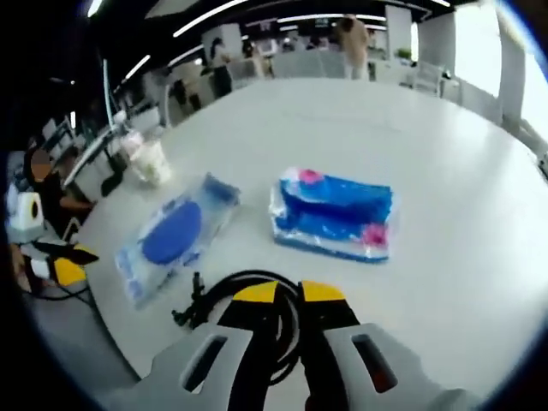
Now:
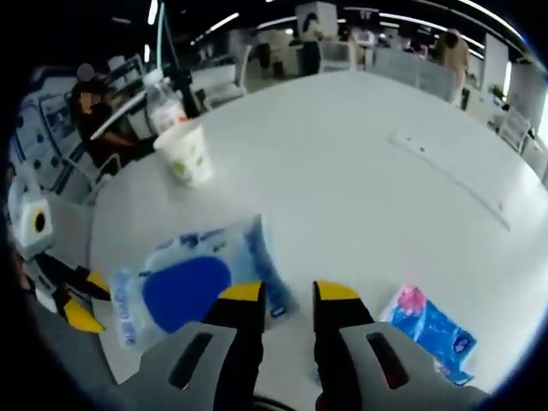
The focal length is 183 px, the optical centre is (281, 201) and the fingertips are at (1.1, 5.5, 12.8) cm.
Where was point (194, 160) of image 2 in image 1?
[160, 163]
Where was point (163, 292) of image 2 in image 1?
[158, 241]
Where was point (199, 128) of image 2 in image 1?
[159, 142]
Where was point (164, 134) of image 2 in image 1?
[135, 152]
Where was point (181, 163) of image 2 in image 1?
[152, 166]
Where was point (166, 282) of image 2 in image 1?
[159, 234]
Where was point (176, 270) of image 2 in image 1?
[164, 222]
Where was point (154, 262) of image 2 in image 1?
[147, 229]
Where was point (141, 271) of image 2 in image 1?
[138, 239]
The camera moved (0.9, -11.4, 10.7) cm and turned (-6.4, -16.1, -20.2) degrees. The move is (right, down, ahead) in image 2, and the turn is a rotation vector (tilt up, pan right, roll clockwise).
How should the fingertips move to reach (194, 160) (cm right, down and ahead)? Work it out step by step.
In image 1: (160, 163)
Lens distortion: too large to triangulate
Depth ≈ 21.1 cm
Right of the camera ≈ -11.2 cm
Down from the camera ≈ -5.2 cm
From the fingertips = (right, down, depth) - fingertips = (-11.2, -5.2, 21.1) - (1.1, 5.5, 12.8) = (-12.3, -10.7, 8.3) cm
Between the fingers? no
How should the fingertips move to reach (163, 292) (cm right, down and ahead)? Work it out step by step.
In image 1: (158, 241)
Lens distortion: too large to triangulate
Depth ≈ 13.6 cm
Right of the camera ≈ -11.8 cm
Down from the camera ≈ 9.1 cm
From the fingertips = (right, down, depth) - fingertips = (-11.8, 9.1, 13.6) - (1.1, 5.5, 12.8) = (-12.9, 3.6, 0.8) cm
Between the fingers? no
